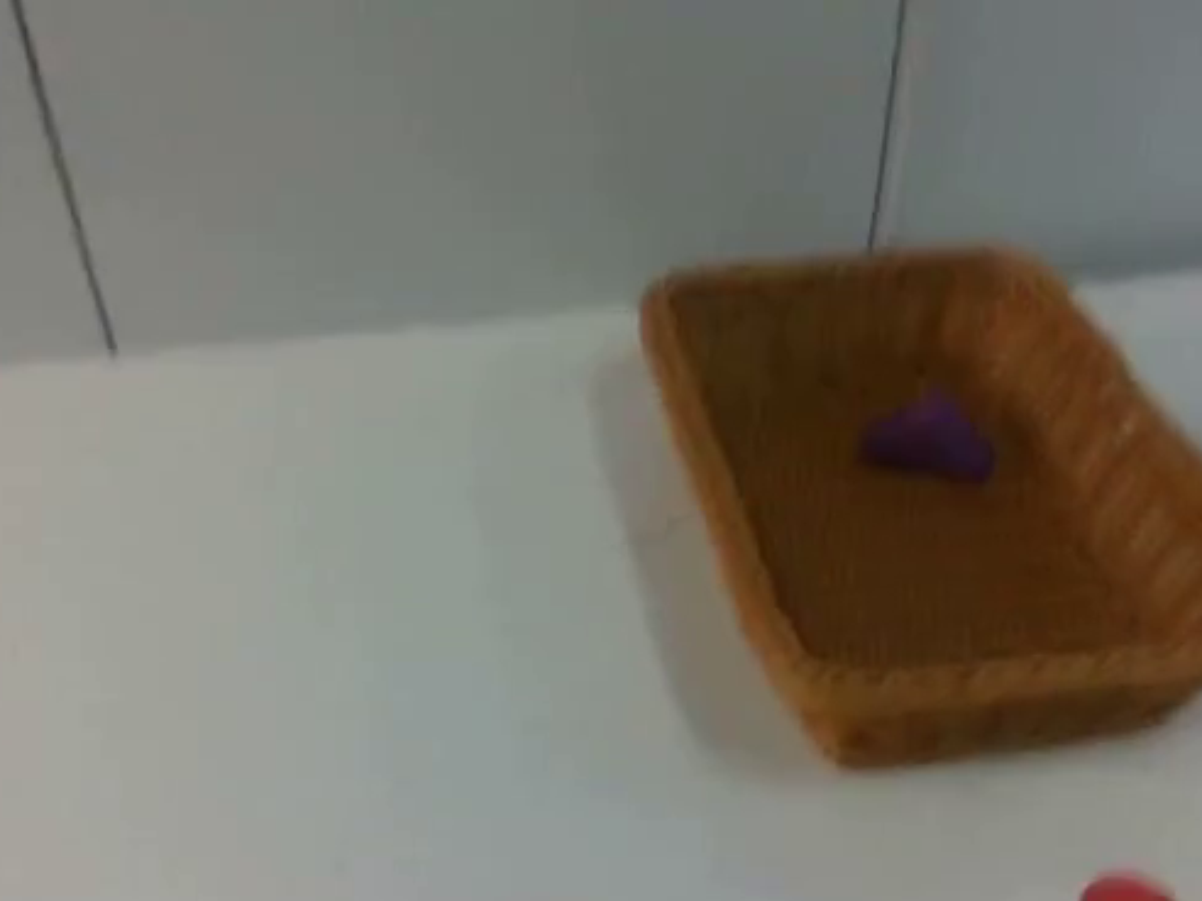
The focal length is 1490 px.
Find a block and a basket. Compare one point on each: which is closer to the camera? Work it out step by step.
Block: at (932, 435), depth ≈ 68.9 cm
Basket: at (980, 697), depth ≈ 51.8 cm
Compare the depths: 51.8 < 68.9
Answer: basket
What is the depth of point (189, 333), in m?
0.820
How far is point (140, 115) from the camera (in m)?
0.742
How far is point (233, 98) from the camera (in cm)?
74.3
